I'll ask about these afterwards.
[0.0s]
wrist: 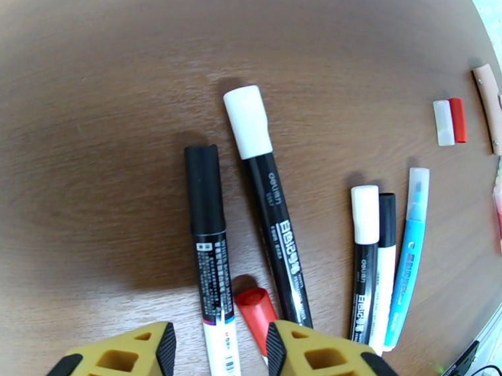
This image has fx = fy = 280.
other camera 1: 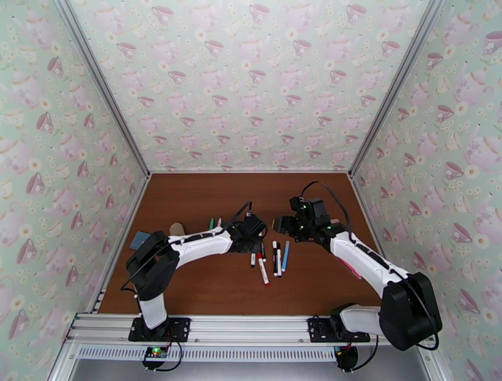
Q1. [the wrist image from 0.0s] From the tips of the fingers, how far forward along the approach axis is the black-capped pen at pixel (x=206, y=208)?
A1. 43 mm

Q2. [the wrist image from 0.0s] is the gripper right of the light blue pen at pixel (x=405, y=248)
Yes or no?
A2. no

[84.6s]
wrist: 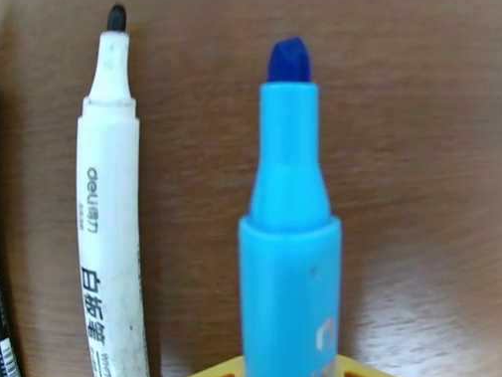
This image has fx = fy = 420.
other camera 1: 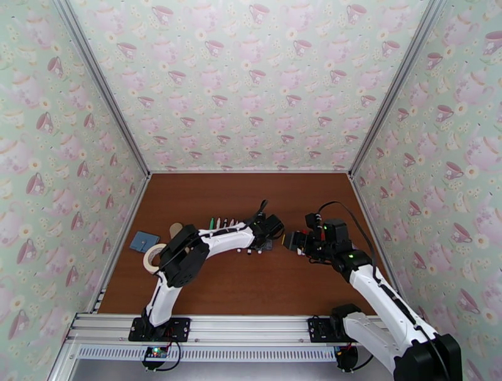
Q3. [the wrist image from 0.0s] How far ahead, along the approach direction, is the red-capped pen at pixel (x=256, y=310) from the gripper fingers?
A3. 26 mm

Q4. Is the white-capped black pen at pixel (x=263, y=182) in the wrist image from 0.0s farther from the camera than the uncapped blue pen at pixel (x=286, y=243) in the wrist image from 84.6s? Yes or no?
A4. yes

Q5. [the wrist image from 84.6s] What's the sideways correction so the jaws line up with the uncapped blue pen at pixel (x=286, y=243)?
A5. left 3 mm

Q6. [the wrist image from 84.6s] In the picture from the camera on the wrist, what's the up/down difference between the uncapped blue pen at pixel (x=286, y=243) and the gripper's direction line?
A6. up 51 mm

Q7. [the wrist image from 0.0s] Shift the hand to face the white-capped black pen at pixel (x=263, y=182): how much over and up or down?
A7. right 15 mm / up 32 mm

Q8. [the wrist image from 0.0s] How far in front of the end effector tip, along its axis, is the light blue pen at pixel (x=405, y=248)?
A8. 61 mm

